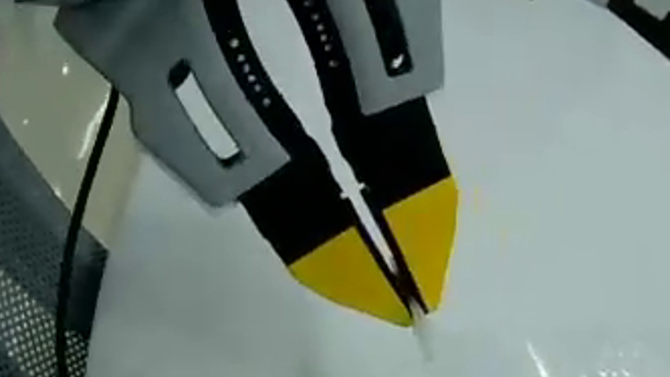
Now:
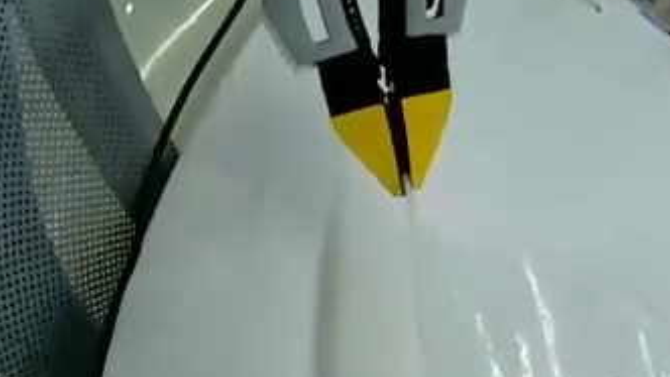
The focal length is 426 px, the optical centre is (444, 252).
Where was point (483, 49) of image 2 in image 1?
hidden
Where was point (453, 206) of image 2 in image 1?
hidden
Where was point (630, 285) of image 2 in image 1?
[618, 300]
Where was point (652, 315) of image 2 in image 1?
[647, 327]
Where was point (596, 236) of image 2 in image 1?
[573, 255]
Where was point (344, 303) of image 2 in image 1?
out of view
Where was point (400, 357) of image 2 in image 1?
out of view
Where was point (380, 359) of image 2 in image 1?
out of view
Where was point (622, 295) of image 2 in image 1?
[612, 314]
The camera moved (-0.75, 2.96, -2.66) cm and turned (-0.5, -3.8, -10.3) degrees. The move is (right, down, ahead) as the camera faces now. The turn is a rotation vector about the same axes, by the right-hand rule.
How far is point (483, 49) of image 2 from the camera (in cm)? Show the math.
Same point in image 1: hidden, so can't triangulate
Depth: about 42.4 cm
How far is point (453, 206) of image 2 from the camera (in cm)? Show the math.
Same point in image 1: hidden, so can't triangulate
Depth: about 26.6 cm
